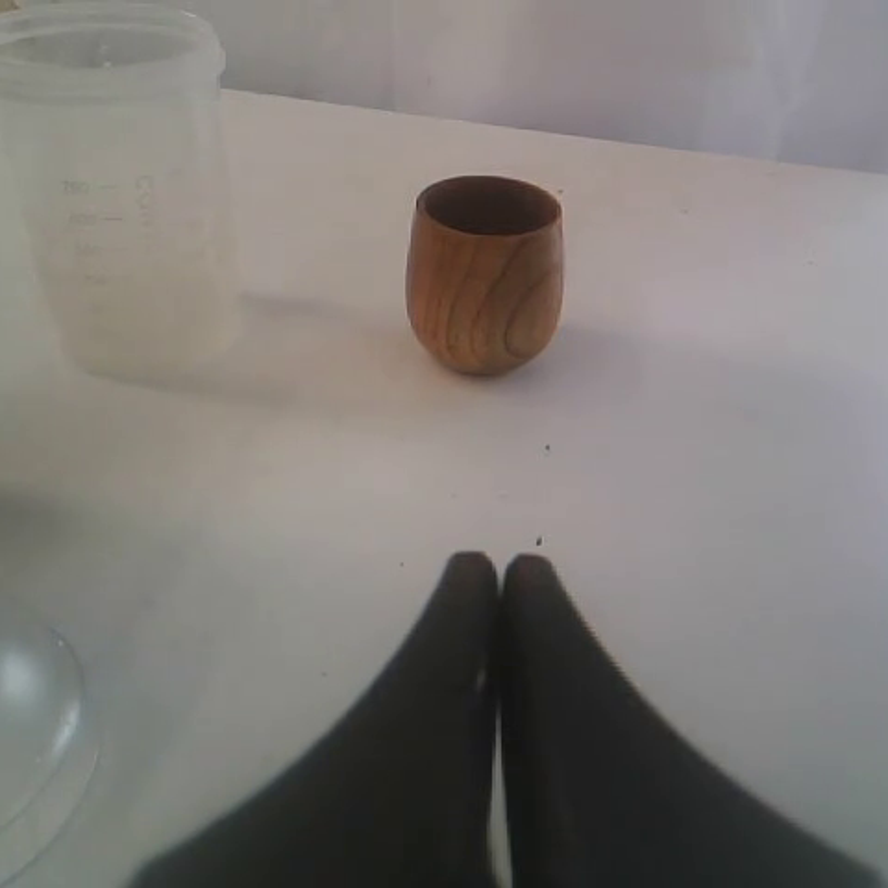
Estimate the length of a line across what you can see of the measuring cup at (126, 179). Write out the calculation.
Physical size ≈ 8.6 cm
Endpoints: (24, 215), (222, 147)
Size in pixels = √((222 - 24)² + (215 - 147)²) = 209 px
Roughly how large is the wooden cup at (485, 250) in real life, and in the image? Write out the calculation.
Physical size ≈ 9.5 cm
Endpoints: (485, 176), (485, 374)
Size in pixels = 374 - 176 = 198 px
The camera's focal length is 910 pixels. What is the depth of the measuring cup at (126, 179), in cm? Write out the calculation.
Depth = focal length × physical size / size in pixels = 910 × 8.6 / 209 = 37.4 cm
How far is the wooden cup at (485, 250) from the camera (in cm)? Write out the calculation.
Depth = focal length × physical size / size in pixels = 910 × 9.5 / 198 = 43.7 cm
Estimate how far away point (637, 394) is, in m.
0.44
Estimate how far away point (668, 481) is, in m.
0.39
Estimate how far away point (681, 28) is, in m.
0.69
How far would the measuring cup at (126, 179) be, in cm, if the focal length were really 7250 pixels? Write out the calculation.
Depth = focal length × physical size / size in pixels = 7250 × 8.6 / 209 = 298.3 cm
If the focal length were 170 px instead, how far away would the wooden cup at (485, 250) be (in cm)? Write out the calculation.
Depth = focal length × physical size / size in pixels = 170 × 9.5 / 198 = 8.2 cm
